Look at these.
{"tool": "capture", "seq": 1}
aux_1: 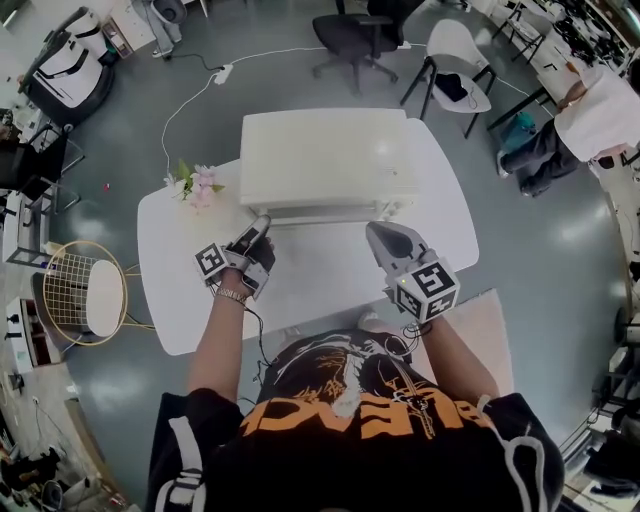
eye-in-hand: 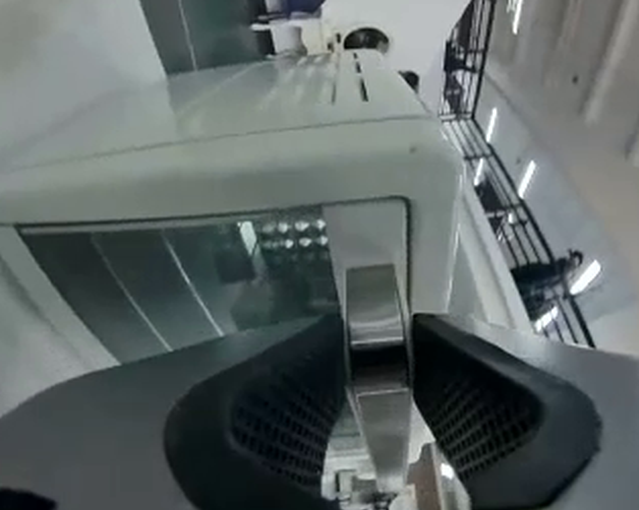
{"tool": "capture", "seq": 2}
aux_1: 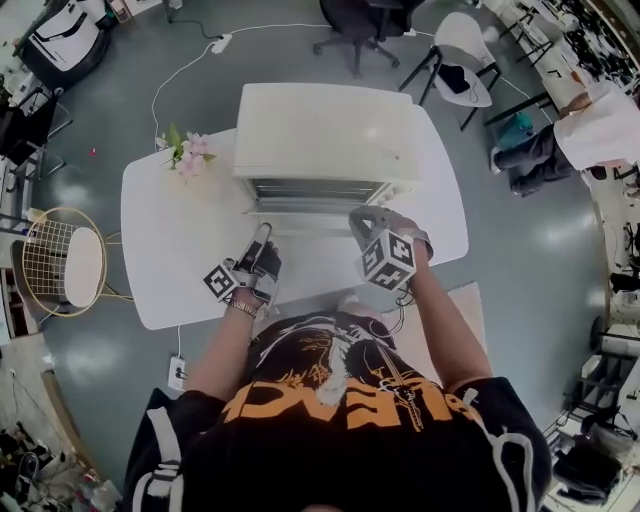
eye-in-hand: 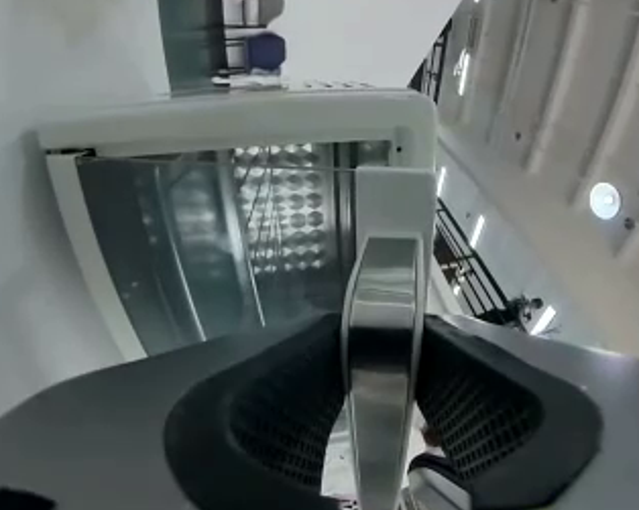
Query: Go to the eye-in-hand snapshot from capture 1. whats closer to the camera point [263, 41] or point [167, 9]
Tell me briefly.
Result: Point [167, 9] is closer to the camera.
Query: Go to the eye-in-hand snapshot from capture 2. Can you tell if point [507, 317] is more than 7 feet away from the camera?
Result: Yes.
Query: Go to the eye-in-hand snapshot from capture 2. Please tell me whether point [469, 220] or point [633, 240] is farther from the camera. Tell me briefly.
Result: Point [469, 220], by depth.
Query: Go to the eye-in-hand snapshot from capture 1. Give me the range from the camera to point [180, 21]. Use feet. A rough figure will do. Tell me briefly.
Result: Maybe 5 feet.
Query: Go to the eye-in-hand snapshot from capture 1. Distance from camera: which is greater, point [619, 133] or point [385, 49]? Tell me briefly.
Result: Point [619, 133], by depth.
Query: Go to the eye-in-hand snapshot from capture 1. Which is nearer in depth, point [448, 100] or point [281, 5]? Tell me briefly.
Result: Point [281, 5] is closer.
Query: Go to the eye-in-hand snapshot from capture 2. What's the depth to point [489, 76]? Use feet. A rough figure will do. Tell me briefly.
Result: About 19 feet.
